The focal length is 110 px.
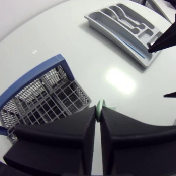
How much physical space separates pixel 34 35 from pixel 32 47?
0.255 feet

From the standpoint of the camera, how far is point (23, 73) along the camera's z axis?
401 mm

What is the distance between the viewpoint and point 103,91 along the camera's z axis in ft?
1.246

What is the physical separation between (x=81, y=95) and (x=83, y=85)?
0.134m

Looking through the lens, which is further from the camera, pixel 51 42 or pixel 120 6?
pixel 120 6

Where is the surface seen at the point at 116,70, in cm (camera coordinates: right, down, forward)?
(10.5, -6.6, 41.1)

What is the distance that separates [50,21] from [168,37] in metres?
0.578

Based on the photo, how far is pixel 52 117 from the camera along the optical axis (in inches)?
9.42

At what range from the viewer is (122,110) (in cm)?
35.8

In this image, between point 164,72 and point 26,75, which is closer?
point 26,75

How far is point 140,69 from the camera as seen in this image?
415mm

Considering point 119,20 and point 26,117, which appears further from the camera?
point 119,20

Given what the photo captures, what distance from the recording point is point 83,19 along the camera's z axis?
0.521 metres

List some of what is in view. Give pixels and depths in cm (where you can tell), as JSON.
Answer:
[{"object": "blue-handled basket", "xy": [42, 99], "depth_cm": 24.2}, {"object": "tray", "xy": [125, 26]}]

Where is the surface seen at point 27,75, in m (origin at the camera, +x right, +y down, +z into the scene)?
(-0.092, -0.017, 0.158)

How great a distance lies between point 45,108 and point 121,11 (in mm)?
590

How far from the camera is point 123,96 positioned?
37.5cm

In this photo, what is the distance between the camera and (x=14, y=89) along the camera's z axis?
0.148 m
